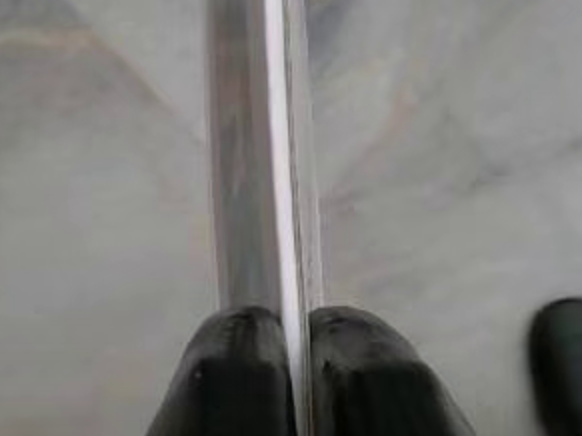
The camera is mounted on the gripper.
What's the depth to the thin flat sheet at [261, 61]?
~0.106 meters.

Taking pixel [271, 383] as the closer one, how much farther is pixel [151, 185]?
~0.644 meters.

What depth would a depth sensor at the camera report for pixel [125, 27]?
~0.736 meters.

Is it more than 0.1 meters from the camera to pixel [321, 375]? Answer yes or no.
No.

